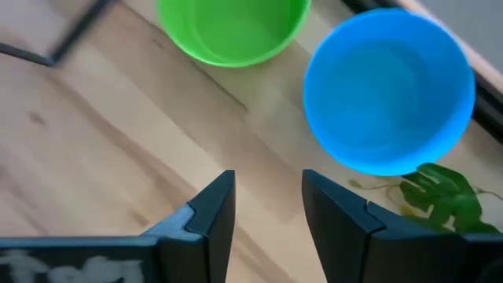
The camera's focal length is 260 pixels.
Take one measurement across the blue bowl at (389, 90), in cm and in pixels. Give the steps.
Actual span ~ 11.8 cm
Opposite edges: (351, 18), (423, 163)
Span in the image = sqrt((423 - 351)**2 + (163 - 18)**2) = 162 px
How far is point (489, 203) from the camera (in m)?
0.22
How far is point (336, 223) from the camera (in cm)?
7.6
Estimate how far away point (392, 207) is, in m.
0.23
